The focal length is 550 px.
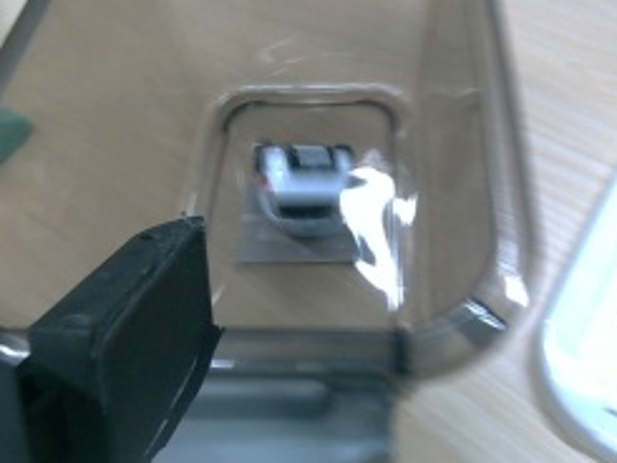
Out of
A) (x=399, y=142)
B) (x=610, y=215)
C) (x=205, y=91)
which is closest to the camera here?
(x=610, y=215)

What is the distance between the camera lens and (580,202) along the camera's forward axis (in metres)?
0.280

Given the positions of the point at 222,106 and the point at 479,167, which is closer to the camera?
the point at 479,167

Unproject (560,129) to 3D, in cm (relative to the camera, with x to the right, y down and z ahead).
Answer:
(15.0, -6.0, 30.8)

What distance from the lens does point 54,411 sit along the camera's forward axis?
0.217 feet

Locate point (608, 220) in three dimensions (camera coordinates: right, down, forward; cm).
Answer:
(15.3, -0.6, 26.3)

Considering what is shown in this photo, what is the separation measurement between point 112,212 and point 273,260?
0.079 metres

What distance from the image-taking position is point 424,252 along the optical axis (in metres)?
0.275

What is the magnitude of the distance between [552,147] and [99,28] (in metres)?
0.240

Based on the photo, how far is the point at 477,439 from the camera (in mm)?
228

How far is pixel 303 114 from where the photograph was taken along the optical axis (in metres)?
0.333

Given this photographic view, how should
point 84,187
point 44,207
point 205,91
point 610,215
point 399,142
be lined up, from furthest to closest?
point 205,91, point 399,142, point 610,215, point 84,187, point 44,207

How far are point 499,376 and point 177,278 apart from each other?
0.197 metres

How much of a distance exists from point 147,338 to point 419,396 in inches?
7.50

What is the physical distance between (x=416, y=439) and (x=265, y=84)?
228 millimetres

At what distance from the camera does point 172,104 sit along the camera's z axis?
0.992ft

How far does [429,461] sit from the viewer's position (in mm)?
227

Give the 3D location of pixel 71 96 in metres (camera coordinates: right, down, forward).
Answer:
(-0.089, -0.052, 0.218)

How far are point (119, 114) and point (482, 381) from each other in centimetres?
20.1

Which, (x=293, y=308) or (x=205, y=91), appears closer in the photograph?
(x=293, y=308)

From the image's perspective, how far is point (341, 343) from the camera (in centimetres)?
13.4

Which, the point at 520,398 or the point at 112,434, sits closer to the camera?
the point at 112,434

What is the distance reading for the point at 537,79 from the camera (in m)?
0.330
